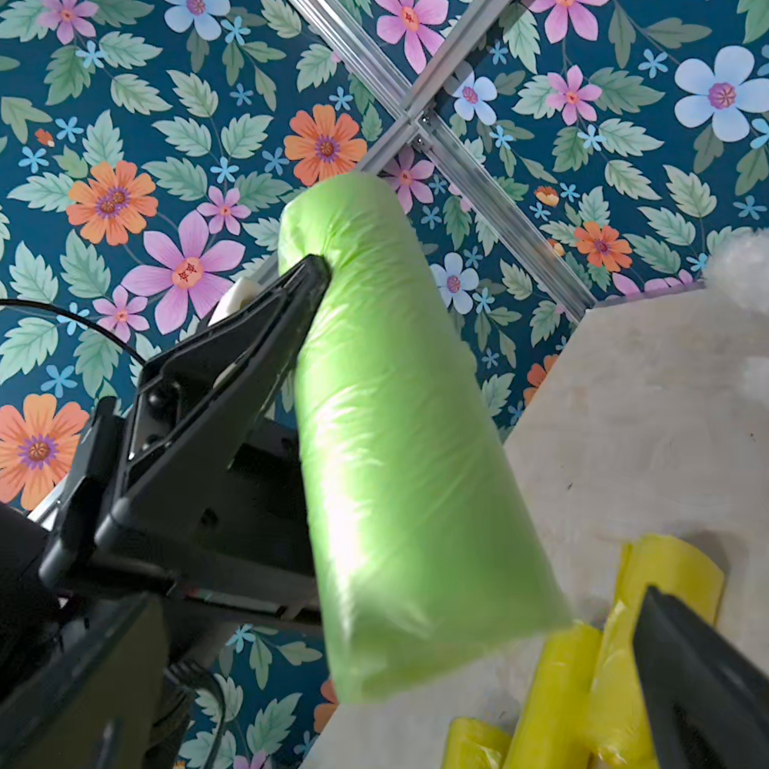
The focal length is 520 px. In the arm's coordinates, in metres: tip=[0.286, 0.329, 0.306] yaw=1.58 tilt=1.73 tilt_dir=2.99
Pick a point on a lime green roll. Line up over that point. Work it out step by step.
Lime green roll: at (399, 438)
Where the gripper would land: below the image
Offset right in the image ≈ 0.016 m
Offset up in the image ≈ 0.022 m
Image right, in the arm's axes = (cos(yaw), sin(yaw)) = (cos(1.58), sin(1.58)) = (-0.009, 1.000)
Image up, in the arm's axes = (-sin(yaw), cos(yaw)) = (-1.000, -0.009)
Move = offset right × image right + offset up × image up = 0.016 × (-0.009, 1.000) + 0.022 × (-1.000, -0.009) = (-0.022, 0.016) m
New position = tip + move = (0.286, 0.329) + (-0.022, 0.016) = (0.264, 0.345) m
Distance to move = √((-0.022)² + 0.016²) = 0.027 m
Already lined up (within 0.02 m)? 0.027 ≥ 0.02, so no
